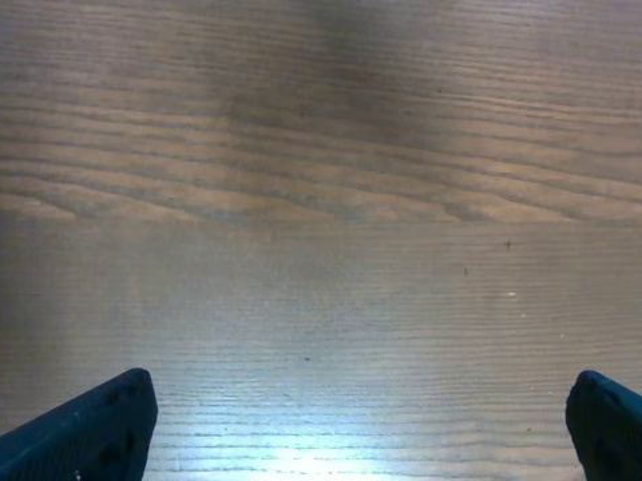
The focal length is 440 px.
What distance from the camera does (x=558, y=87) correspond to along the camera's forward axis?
12.50 inches

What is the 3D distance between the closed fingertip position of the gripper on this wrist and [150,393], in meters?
0.046

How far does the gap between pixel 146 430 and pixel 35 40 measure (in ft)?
0.990

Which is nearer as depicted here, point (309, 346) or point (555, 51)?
point (309, 346)

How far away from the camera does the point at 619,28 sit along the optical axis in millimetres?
326

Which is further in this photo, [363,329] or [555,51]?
[555,51]

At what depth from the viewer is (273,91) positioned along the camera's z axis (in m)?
0.304

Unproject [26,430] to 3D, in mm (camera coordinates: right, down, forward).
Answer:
(-45, 29, 70)

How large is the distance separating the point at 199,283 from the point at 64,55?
17.4cm

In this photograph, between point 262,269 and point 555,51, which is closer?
point 262,269

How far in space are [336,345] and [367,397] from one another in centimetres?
4.1

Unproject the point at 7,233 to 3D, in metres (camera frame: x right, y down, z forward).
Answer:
(-0.194, -0.005, 0.285)

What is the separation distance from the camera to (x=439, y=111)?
310mm

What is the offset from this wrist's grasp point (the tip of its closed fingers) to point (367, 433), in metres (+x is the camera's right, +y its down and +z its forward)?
(0.023, 0.095, 0.192)

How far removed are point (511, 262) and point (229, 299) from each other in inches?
7.83

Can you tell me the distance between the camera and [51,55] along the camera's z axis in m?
0.297

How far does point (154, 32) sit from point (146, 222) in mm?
129

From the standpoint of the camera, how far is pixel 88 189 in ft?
0.953

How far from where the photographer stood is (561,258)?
306 mm

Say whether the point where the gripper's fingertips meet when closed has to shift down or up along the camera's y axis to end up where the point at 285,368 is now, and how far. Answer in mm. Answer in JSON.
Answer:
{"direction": "down", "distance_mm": 50}

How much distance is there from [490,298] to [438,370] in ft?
0.207

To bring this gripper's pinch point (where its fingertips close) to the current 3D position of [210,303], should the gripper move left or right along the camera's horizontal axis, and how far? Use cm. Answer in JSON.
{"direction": "left", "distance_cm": 7.8}

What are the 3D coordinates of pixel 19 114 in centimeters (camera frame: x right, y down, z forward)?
(-19.1, -8.0, 29.2)

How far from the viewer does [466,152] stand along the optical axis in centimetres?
30.8

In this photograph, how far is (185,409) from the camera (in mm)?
282
